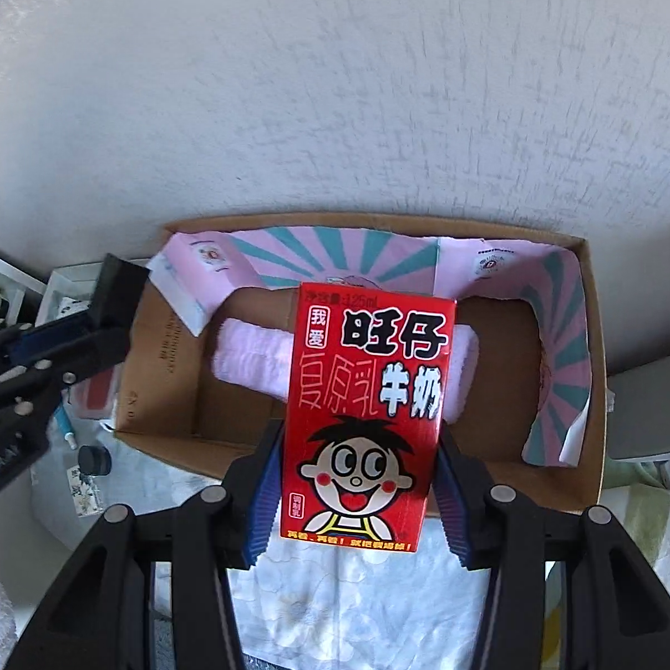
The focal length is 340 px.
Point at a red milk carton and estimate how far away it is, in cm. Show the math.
Location: (369, 363)
Edges: (286, 409), (440, 426)
Apparent span = sqrt((440 - 286)^2 + (426 - 409)^2) = 155 px
Physical span: about 4.6 cm
Depth = focal length * physical span / apparent span = 340 * 4.6 / 155 = 10.1 cm
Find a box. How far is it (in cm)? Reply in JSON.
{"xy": [178, 414], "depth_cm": 25.7}
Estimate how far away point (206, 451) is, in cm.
22.5
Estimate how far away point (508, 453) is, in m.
0.23
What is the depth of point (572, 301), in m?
0.19
